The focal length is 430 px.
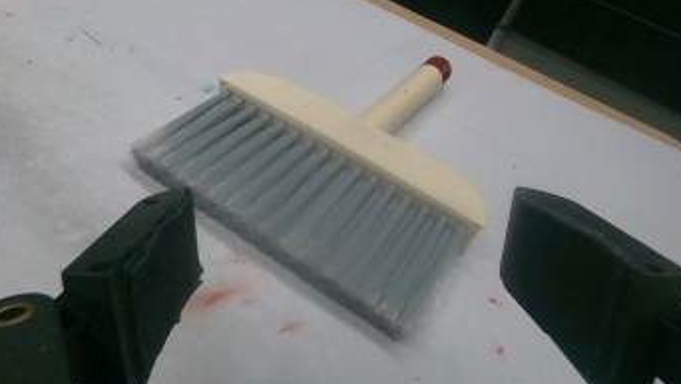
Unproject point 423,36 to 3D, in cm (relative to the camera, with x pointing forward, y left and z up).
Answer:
(43.4, -8.1, 15.3)

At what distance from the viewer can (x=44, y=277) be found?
0.148 m

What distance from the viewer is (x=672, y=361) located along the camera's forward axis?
0.068m

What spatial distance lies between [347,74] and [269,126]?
12.2 centimetres

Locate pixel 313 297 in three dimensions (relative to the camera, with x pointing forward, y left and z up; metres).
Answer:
(0.176, 0.011, -0.043)

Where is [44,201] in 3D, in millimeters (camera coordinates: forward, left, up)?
(171, 122, -4)

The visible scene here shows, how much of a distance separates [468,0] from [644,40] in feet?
1.905

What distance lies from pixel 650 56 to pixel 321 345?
1.654 meters

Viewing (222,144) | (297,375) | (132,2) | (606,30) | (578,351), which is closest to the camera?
(578,351)

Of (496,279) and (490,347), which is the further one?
(496,279)

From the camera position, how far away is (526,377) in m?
0.178

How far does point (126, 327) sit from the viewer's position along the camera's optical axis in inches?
2.57

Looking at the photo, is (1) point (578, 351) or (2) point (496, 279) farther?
(2) point (496, 279)

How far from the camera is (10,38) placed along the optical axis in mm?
247

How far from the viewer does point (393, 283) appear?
179 mm

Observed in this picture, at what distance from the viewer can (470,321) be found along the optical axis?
19.0 cm

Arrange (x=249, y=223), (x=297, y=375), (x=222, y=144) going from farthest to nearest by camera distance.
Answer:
(x=222, y=144), (x=249, y=223), (x=297, y=375)

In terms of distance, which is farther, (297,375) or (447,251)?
(447,251)

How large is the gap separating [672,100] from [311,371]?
66.77 inches

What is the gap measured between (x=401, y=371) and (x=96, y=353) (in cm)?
12.3

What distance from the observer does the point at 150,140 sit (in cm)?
20.0

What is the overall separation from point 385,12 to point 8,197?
390 mm

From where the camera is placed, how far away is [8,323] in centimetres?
5.8
